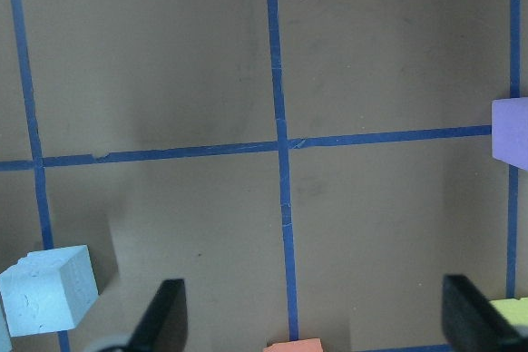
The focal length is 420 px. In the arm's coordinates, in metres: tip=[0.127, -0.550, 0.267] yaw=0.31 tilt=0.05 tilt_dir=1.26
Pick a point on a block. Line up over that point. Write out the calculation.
Block: at (49, 288)
Going straight down, the gripper lands at: (285, 172)
Error right in the picture ≈ -0.213 m
Error up in the picture ≈ -0.090 m
Picture right, in the arm's axes = (cos(yaw), sin(yaw)) = (cos(0.31), sin(0.31)) = (0.952, 0.305)
Picture up, in the arm's axes = (-sin(yaw), cos(yaw)) = (-0.305, 0.952)
Move = error right × picture right + error up × picture up = -0.213 × (0.952, 0.305) + (-0.090) × (-0.305, 0.952) = (-0.175, -0.151) m
Target = tip + move = (0.127, -0.550) + (-0.175, -0.151) = (-0.048, -0.701) m
Distance to move = √((-0.175)² + (-0.151)²) = 0.231 m
Lined up before the move (within 0.02 m)? 0.231 ≥ 0.02, so no
